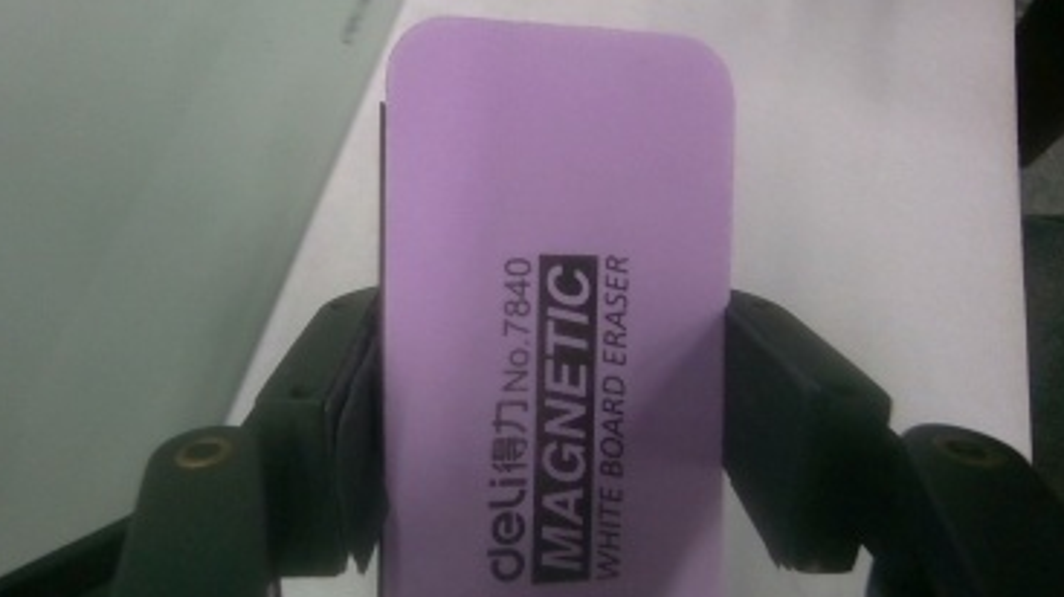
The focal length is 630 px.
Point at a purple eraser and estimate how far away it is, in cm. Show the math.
Position in the image: (558, 201)
Edges: (383, 331), (719, 333)
Span in pixels = √((719 - 383)² + (333 - 331)²) = 336 px
True span ≈ 4.3 cm
Depth = focal length × true span / span in pixels = 630 × 4.3 / 336 = 8.1 cm
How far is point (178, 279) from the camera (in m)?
0.128
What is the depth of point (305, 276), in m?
0.160
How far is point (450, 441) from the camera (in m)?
0.076
